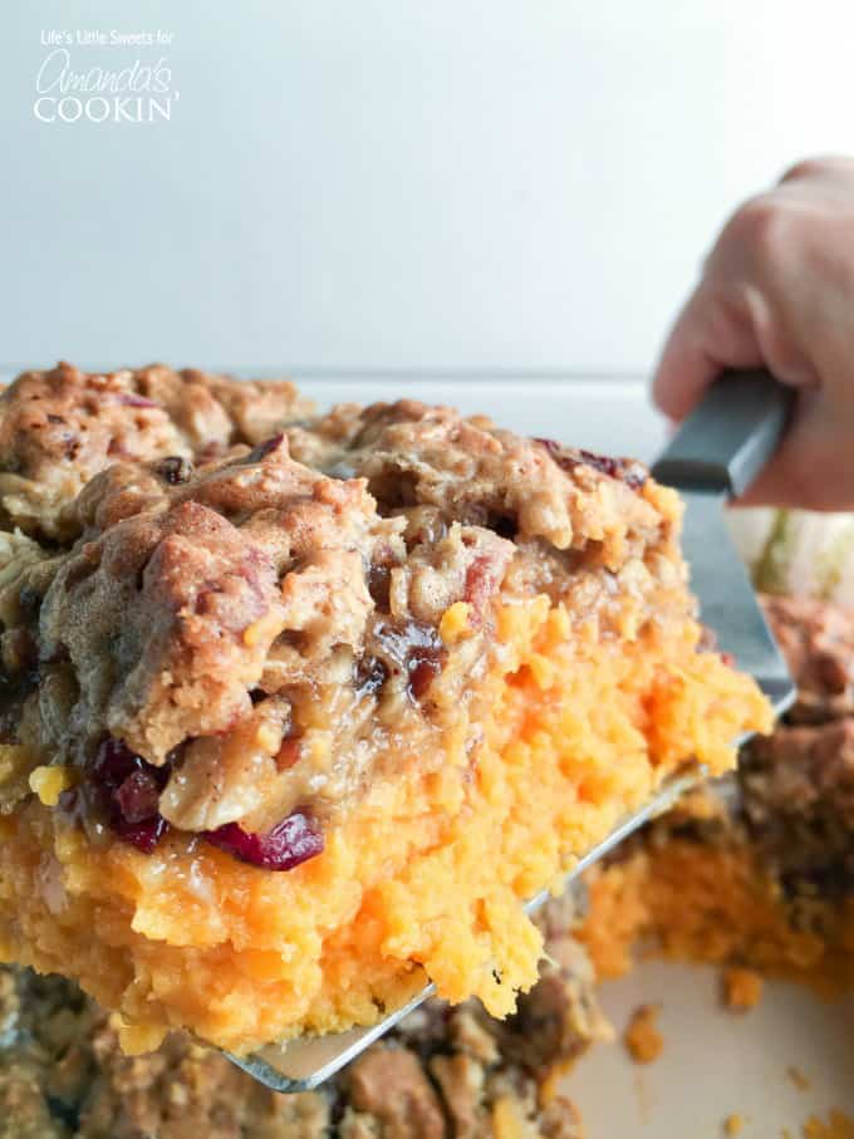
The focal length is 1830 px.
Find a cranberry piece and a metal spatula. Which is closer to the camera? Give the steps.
Cranberry piece: pixel (271, 843), depth ≈ 22.7 cm
Metal spatula: pixel (724, 608), depth ≈ 31.9 cm
Comparison: 22.7 < 31.9
Closer to the camera: cranberry piece
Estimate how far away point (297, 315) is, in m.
0.44
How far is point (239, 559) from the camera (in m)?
0.23
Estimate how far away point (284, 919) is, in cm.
22.8
